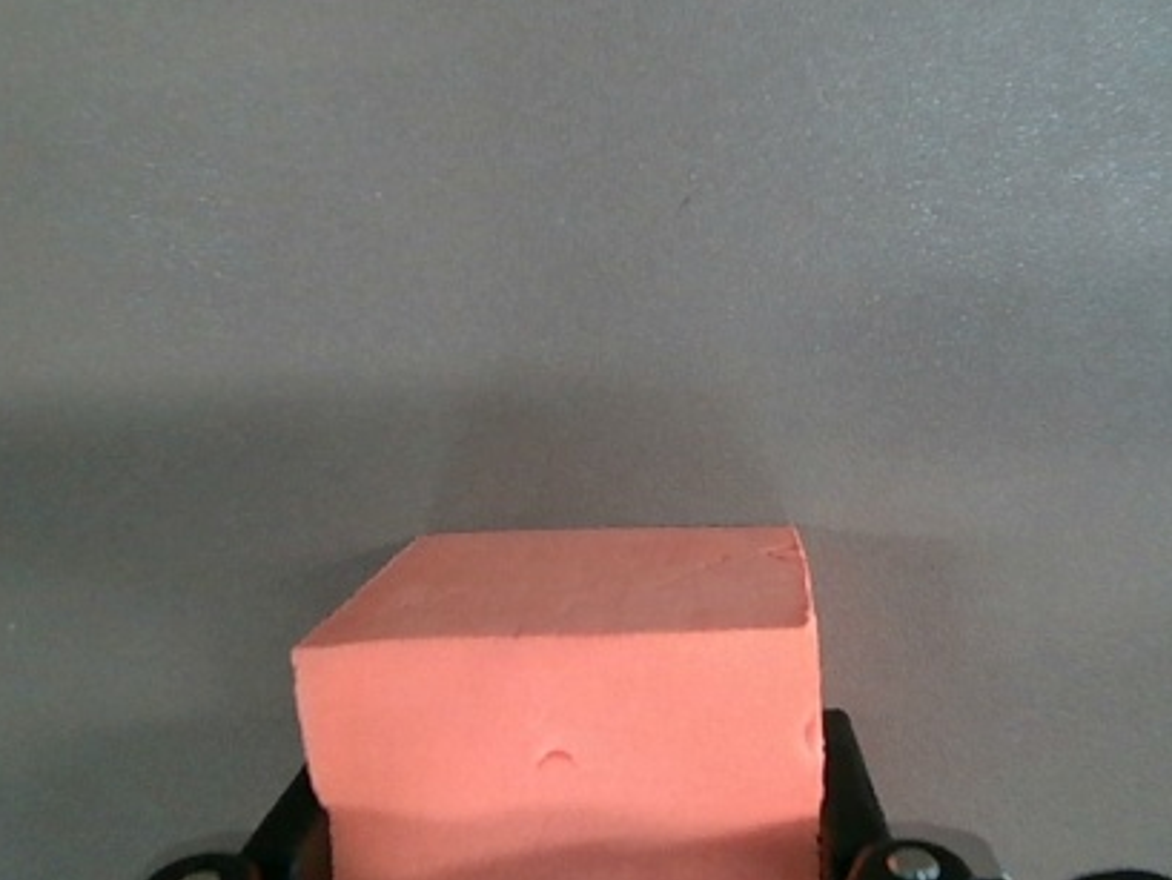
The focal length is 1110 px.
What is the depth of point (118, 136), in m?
0.180
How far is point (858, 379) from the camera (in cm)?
18.0
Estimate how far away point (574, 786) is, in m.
0.123
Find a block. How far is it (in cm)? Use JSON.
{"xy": [563, 726], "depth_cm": 12.3}
